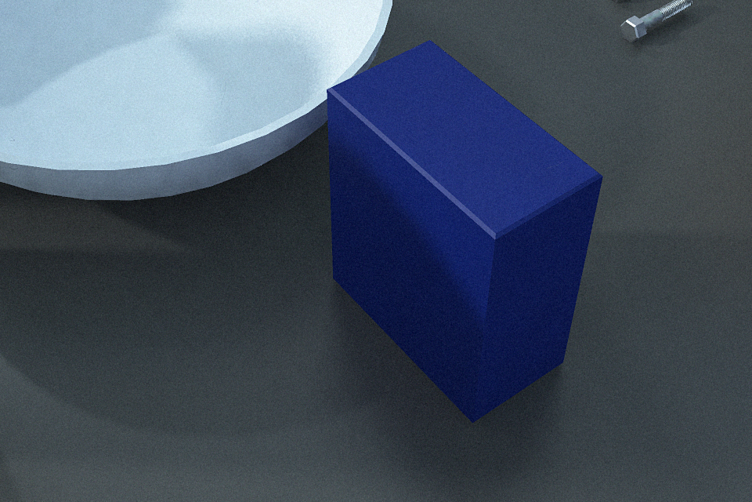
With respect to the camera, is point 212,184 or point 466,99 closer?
point 466,99

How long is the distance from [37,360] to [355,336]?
8.8 cm

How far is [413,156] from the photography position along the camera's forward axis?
265 mm

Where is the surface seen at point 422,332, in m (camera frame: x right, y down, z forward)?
(0.012, 0.021, 0.301)

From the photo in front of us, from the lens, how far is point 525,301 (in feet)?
0.91

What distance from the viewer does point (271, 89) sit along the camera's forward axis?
0.39 metres

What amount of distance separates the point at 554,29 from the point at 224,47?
11.9cm

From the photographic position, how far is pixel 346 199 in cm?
30.2

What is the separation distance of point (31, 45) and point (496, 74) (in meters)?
0.16

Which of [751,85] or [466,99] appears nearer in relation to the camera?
[466,99]

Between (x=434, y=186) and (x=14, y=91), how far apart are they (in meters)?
0.19

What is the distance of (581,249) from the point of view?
278 millimetres

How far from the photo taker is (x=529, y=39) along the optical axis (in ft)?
1.35

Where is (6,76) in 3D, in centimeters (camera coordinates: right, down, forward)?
(-12.4, -5.9, 38.6)

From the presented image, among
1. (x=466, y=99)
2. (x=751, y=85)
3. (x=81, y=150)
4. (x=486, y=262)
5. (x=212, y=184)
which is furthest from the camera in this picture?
(x=751, y=85)

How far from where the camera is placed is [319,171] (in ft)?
1.20

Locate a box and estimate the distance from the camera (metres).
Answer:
[457,224], 0.259 metres

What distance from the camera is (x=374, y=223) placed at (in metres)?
0.29
